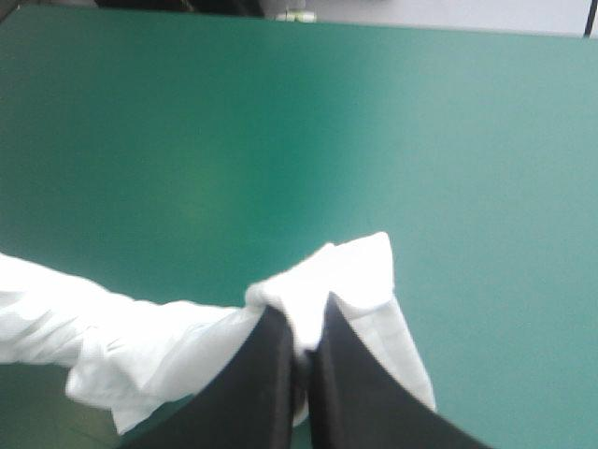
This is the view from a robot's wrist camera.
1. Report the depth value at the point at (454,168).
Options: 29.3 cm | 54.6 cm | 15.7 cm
54.6 cm
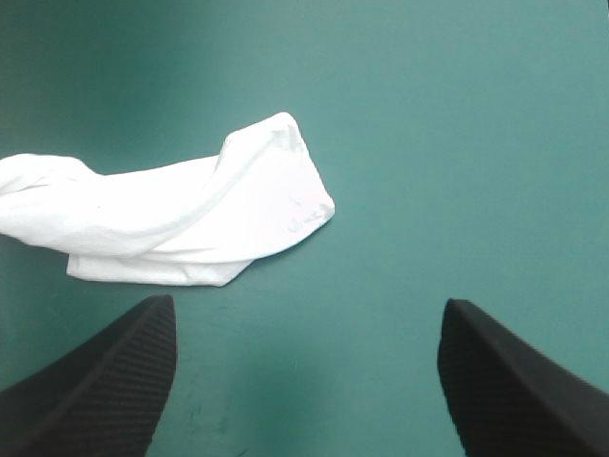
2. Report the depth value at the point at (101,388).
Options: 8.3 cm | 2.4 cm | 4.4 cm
8.3 cm
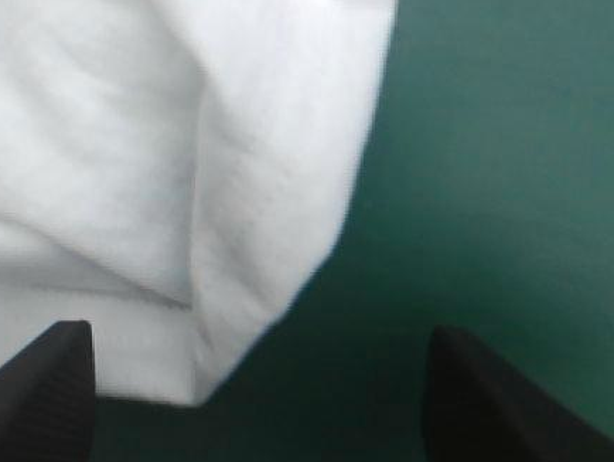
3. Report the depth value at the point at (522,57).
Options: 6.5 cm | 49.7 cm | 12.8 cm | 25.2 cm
12.8 cm
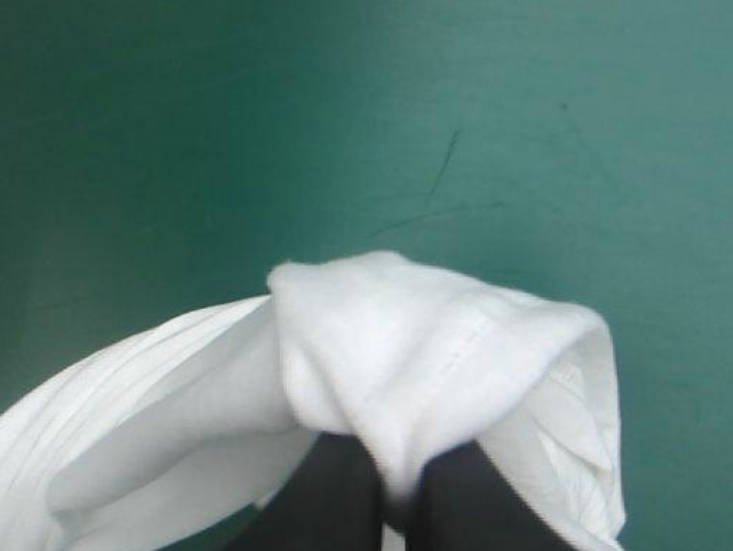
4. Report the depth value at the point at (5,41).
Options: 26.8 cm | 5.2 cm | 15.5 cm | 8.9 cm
26.8 cm
